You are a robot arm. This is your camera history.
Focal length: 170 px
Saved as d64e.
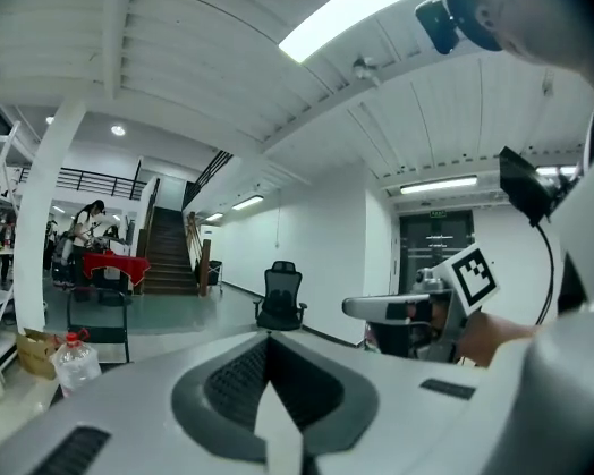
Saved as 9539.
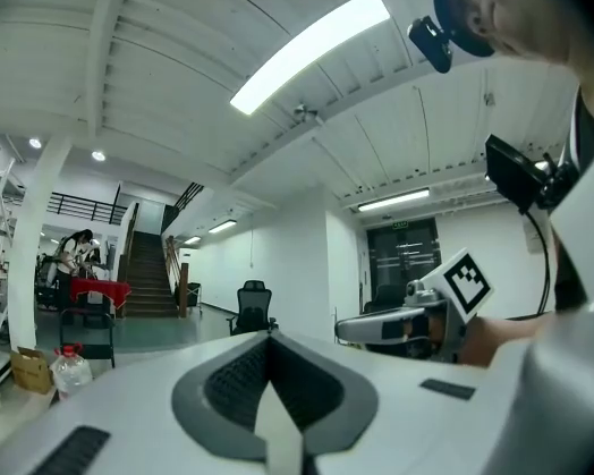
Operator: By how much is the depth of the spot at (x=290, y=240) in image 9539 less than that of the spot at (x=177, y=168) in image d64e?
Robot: 3.74 m.
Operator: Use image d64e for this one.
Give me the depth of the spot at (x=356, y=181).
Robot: 2.63 m.
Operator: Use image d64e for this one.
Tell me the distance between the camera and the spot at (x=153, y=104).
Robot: 1.23 m.
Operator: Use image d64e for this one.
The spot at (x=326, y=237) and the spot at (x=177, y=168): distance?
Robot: 8.29 m.
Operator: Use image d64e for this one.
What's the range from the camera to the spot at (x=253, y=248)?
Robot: 4.29 m.
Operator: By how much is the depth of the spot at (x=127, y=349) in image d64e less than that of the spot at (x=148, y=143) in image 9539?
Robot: 0.74 m.
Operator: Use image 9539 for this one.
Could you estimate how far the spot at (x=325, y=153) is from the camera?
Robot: 2.24 m.
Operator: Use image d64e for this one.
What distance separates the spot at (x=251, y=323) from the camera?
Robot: 2.18 m.
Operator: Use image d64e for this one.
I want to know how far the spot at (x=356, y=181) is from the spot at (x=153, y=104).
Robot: 2.90 m.
